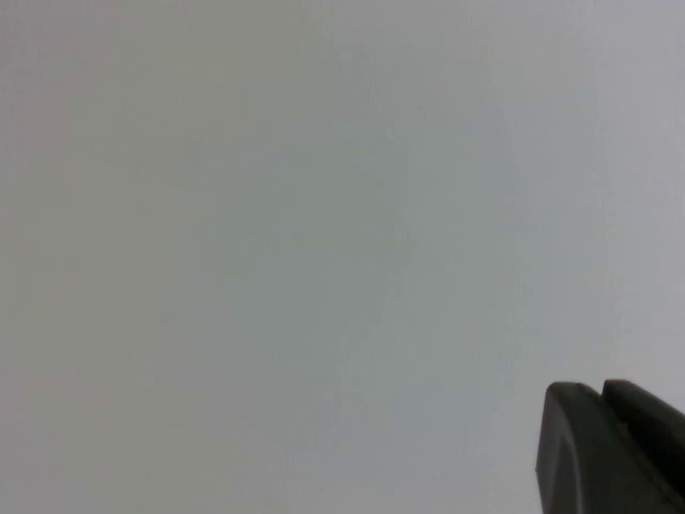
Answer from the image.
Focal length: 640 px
Question: From the viewpoint of this shot, is the spot at pixel (641,493) under 200 mm away?
Answer: Yes

Question: Quick one: depth of the spot at pixel (432,254) (mm)?
Answer: 485

Question: I want to know how far the spot at pixel (344,470) is from the camera. Report lengths in mm.
Answer: 509

Question: Please report the distance between the lens and the spot at pixel (208,252). Report lengths in mm.
Answer: 484

Question: Please compute the straight-line distance between the spot at pixel (208,252) and the spot at pixel (432,254). Report lengths in mm.
Answer: 169

Question: Estimate the real-world distance between the spot at pixel (344,470) and the spot at pixel (412,146). Report lengths in mm.
Answer: 256

Question: What depth does the camera see the spot at pixel (152,253) at (mm)?
Answer: 485

Question: What distance separates the spot at pixel (470,350) from the spot at pixel (641,493) (mm)?
Answer: 429

